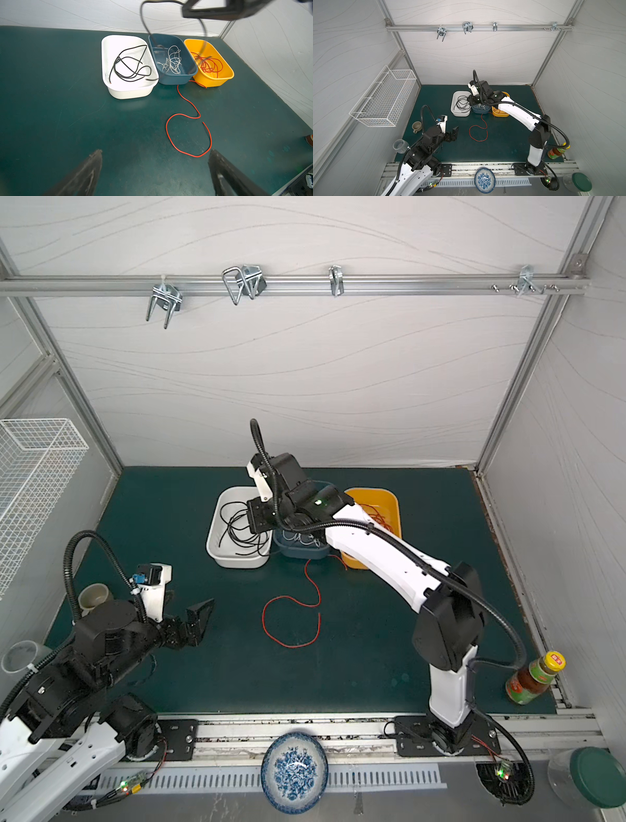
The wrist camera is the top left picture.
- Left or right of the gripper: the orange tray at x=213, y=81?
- right
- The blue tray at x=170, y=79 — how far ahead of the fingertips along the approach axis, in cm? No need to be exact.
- 30cm
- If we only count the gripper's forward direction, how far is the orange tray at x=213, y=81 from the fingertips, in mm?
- 328mm
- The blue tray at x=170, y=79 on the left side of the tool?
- no
